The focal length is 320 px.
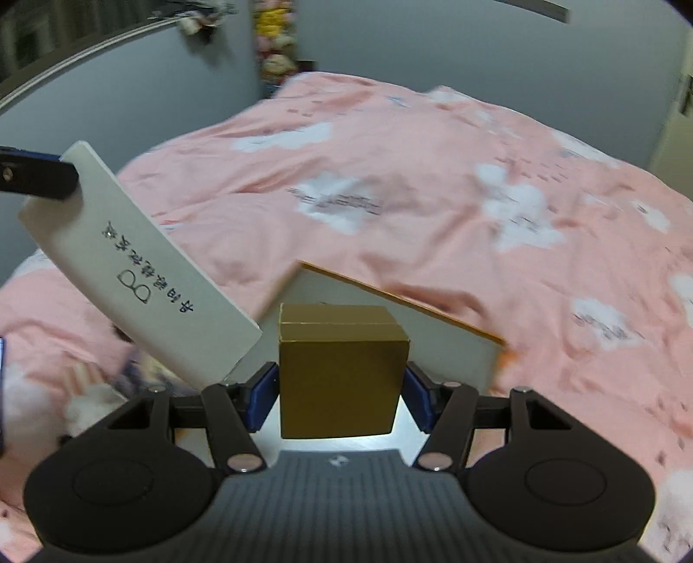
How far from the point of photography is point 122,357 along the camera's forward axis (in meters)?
0.280

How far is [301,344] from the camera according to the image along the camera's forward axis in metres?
0.108

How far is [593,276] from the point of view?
0.385m

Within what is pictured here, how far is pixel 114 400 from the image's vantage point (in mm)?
228

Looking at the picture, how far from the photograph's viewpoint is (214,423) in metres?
0.070

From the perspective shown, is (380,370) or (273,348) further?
(273,348)

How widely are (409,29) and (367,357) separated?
1.898m

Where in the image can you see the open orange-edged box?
(388, 299)

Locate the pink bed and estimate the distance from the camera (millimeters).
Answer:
(433, 195), 431 millimeters

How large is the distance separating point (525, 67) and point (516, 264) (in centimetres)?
151.9

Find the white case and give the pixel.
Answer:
[139, 264]

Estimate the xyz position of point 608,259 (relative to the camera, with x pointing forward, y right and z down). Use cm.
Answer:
(40.9, 47.2, -5.2)

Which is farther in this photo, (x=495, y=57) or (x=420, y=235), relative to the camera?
(x=495, y=57)

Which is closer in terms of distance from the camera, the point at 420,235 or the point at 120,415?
the point at 120,415

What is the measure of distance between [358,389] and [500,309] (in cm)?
28.5

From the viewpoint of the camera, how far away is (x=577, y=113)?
115.3 centimetres

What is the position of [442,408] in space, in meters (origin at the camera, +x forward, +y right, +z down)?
(0.092, 0.033, 0.037)

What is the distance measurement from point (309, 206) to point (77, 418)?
1.391ft

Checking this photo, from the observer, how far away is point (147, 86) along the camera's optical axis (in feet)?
3.619

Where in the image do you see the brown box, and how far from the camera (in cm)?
(342,373), 11.3 cm

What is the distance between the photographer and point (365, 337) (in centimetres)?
11.3
